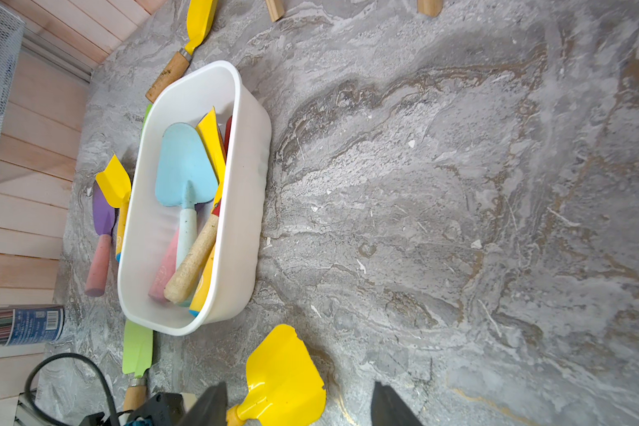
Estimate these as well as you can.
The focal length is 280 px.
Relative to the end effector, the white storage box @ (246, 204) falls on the left.
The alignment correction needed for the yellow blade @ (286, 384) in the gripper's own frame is 1.5 centimetres left and 12.2 centimetres down.
